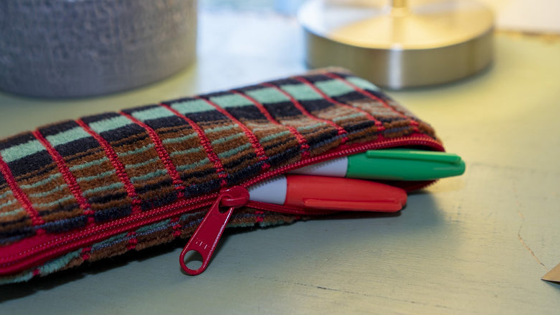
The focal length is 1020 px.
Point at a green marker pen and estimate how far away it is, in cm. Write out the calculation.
Pixel: (390, 165)
Opposite edges: (290, 174), (463, 163)
Span in the image = sqrt((463 - 290)**2 + (174 - 163)**2) = 173 px
Physical span ~ 7.4 cm
Depth = focal length * physical span / span in the image = 1020 * 7.4 / 173 = 43.6 cm
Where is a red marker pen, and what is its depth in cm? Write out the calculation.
Pixel: (329, 194)
Opposite edges: (248, 190), (404, 198)
Span in the image = sqrt((404 - 248)**2 + (198 - 190)**2) = 156 px
Physical span ~ 6.5 cm
Depth = focal length * physical span / span in the image = 1020 * 6.5 / 156 = 42.5 cm
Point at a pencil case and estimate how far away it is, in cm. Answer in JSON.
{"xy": [156, 174], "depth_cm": 40.3}
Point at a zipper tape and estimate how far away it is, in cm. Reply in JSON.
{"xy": [212, 200], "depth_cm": 40.8}
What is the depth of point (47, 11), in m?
0.523
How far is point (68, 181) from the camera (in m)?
0.394
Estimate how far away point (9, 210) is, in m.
0.375
